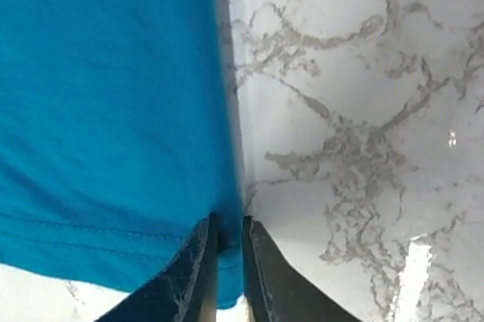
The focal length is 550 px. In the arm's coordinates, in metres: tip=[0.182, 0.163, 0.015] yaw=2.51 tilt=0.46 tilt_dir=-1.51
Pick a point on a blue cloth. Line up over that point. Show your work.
Blue cloth: pixel (7, 74)
Going straight down, the gripper lands at: (231, 227)
Offset right in the picture ≈ -0.063 m
Offset up in the picture ≈ 0.039 m
Picture right, in the arm's axes = (cos(yaw), sin(yaw)) = (cos(2.51), sin(2.51)) = (-0.807, 0.590)
Picture up, in the arm's axes = (-sin(yaw), cos(yaw)) = (-0.590, -0.807)
Move = offset right × picture right + offset up × picture up = -0.063 × (-0.807, 0.590) + 0.039 × (-0.590, -0.807) = (0.028, -0.069) m
Goal = tip + move = (0.182, 0.163) + (0.028, -0.069) = (0.210, 0.094) m
Length of the move = √(0.028² + (-0.069)²) = 0.074 m
Lined up to begin with (within 0.02 m)? 0.074 ≥ 0.02, so no
